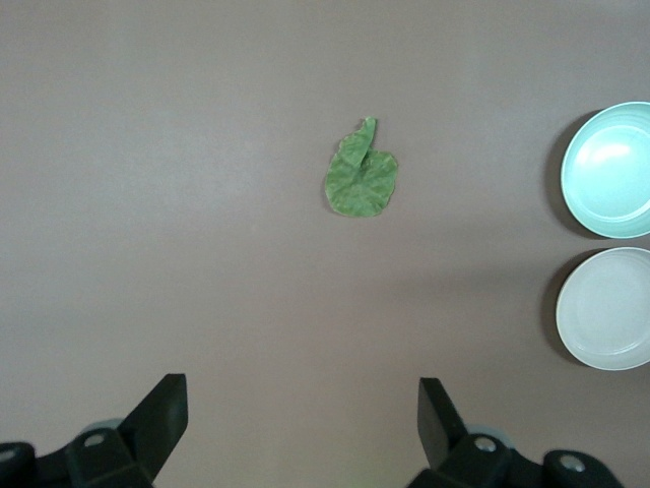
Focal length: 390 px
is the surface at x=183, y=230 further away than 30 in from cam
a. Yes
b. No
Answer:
b. No
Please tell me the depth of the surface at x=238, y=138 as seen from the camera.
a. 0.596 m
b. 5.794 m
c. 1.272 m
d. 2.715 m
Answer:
a. 0.596 m
